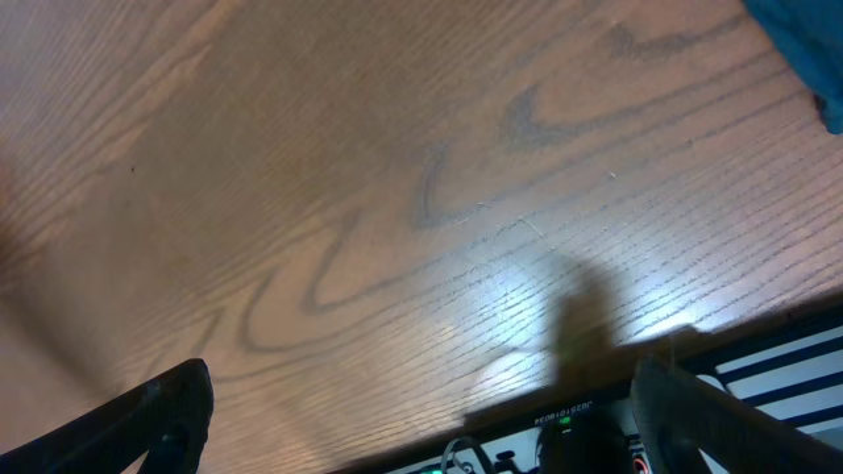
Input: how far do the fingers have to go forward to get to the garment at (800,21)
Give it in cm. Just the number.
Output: 16.8
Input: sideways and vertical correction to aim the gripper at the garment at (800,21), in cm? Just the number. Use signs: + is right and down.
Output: (+19.1, -8.0)
